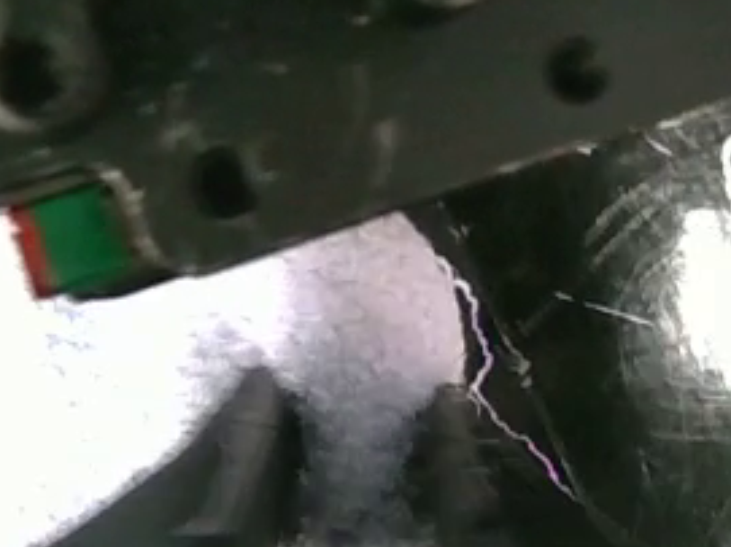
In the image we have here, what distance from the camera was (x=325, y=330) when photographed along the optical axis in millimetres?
151

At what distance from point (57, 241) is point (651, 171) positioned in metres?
0.116

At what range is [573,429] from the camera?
159mm

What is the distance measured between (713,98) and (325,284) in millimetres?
96

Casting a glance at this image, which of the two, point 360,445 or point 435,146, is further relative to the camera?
point 360,445

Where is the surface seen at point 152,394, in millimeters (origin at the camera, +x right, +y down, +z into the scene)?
(-33, 19, 163)

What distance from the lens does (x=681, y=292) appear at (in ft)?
0.507

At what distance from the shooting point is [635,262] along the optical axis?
0.510ft

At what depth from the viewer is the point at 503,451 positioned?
0.378ft

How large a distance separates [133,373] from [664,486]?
0.083m

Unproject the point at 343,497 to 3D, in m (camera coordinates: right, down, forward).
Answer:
(-0.003, 0.032, 0.152)

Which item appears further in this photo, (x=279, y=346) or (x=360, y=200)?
(x=279, y=346)

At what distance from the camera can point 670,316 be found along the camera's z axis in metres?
0.155

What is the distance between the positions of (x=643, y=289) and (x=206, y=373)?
0.217ft

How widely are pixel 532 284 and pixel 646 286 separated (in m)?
0.017

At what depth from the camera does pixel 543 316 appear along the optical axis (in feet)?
0.519

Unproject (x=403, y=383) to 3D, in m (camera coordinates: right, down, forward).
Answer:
(0.005, 0.016, 0.152)

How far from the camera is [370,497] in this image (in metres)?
0.152

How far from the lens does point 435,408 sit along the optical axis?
0.436ft

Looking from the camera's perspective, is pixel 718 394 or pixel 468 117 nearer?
pixel 468 117
